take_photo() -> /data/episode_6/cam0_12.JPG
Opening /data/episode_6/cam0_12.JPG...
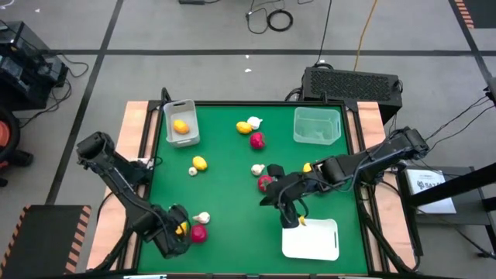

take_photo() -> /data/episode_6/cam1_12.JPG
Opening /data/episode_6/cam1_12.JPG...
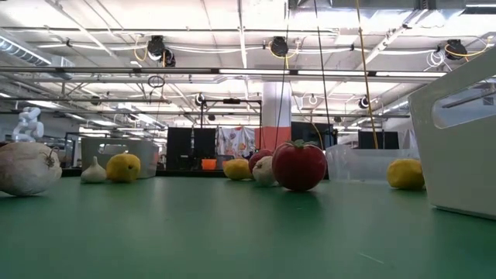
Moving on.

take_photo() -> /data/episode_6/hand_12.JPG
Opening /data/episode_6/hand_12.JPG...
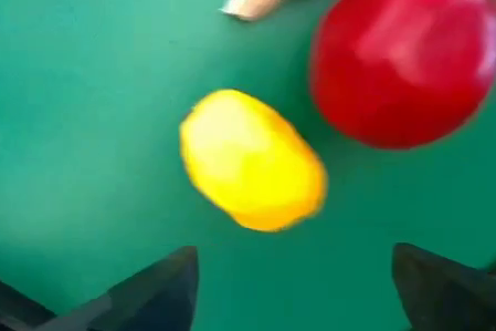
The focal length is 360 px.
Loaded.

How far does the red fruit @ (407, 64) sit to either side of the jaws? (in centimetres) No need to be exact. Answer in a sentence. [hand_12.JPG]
The left-right offset of the red fruit @ (407, 64) with respect to the end effector is 4 cm right.
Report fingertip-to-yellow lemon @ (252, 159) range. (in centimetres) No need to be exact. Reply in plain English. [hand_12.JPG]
Straight-line range from the fingertips to the yellow lemon @ (252, 159): 5 cm.
